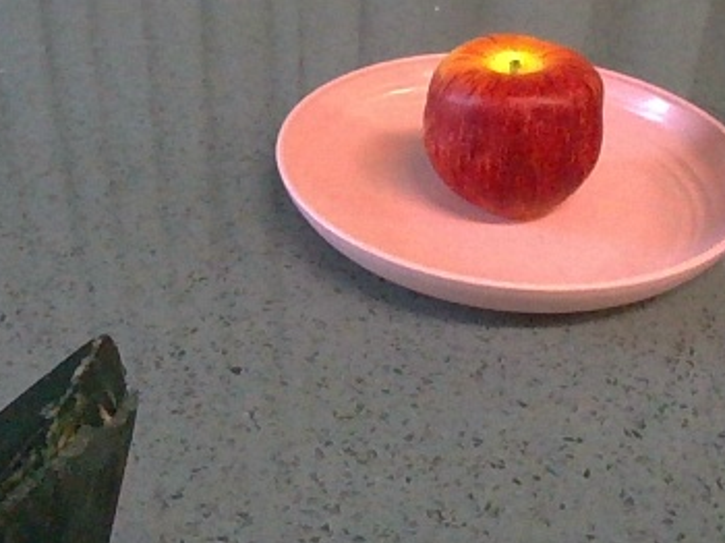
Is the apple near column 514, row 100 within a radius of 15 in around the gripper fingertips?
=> Yes
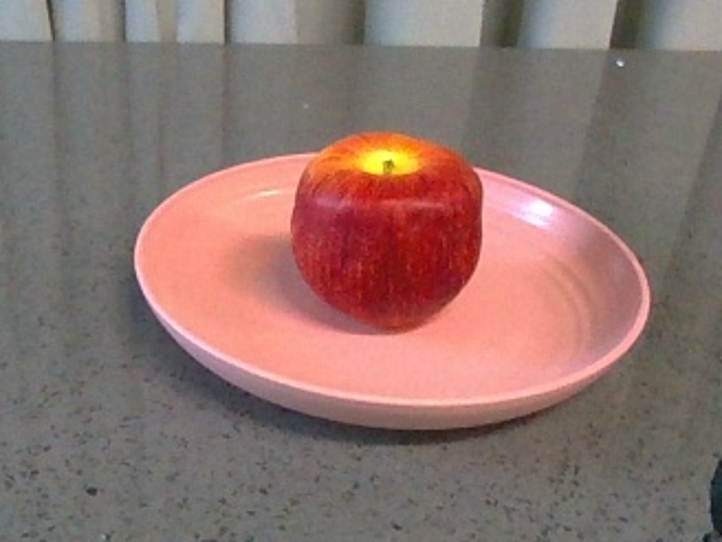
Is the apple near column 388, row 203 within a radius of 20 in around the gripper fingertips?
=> Yes
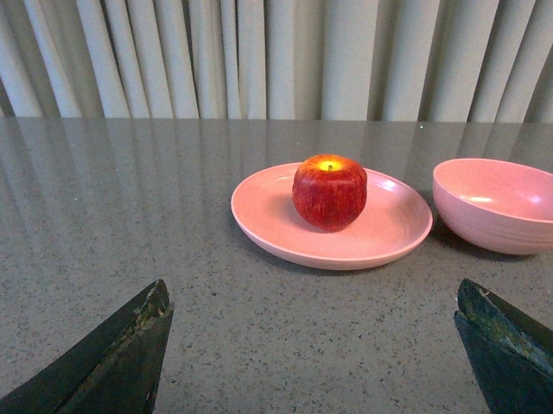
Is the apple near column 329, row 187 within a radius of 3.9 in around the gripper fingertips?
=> No
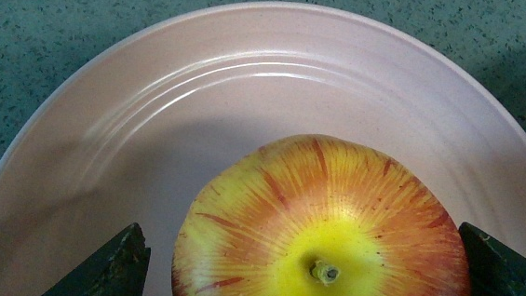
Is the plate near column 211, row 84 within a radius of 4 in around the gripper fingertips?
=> Yes
